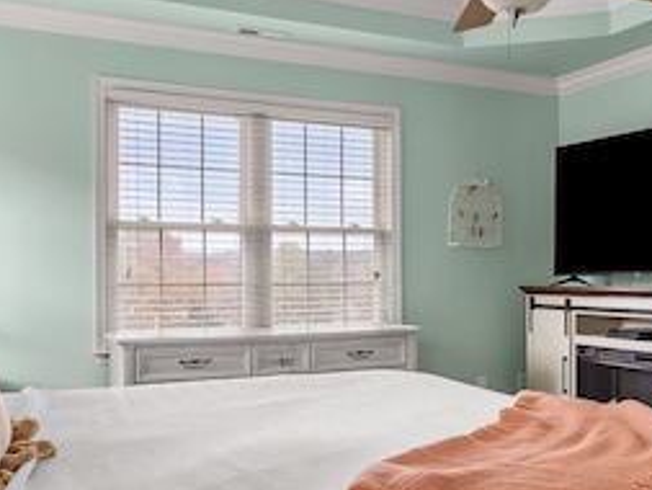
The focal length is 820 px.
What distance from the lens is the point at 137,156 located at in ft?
15.5

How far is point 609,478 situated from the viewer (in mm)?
1470

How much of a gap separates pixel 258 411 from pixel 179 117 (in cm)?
270

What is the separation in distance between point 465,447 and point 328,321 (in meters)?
3.30

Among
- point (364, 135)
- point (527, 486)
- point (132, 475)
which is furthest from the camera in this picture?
point (364, 135)

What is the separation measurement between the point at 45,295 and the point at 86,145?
0.81 metres

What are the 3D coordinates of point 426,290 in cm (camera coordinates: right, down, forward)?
(66, 29, 526)

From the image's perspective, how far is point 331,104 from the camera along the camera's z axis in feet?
16.6

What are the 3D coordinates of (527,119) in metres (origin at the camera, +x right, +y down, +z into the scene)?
(1.39, -0.86, 5.57)

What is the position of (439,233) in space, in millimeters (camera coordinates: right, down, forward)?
(750, -72, 5315)

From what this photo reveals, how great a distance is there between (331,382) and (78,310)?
2064 millimetres

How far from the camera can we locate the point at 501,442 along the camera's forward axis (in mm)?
1866

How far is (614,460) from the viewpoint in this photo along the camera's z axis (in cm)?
161

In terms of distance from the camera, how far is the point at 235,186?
4923 millimetres

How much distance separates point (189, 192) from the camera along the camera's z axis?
484 centimetres

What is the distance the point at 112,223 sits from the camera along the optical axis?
4661mm

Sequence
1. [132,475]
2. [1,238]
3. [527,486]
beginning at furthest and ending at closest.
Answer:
[1,238] > [132,475] > [527,486]

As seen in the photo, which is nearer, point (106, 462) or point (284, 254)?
point (106, 462)

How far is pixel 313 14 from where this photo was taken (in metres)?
4.48

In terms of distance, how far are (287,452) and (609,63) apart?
4057 millimetres

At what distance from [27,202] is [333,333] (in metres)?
1.70

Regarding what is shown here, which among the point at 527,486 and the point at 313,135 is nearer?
the point at 527,486

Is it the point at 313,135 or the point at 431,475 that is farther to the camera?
the point at 313,135
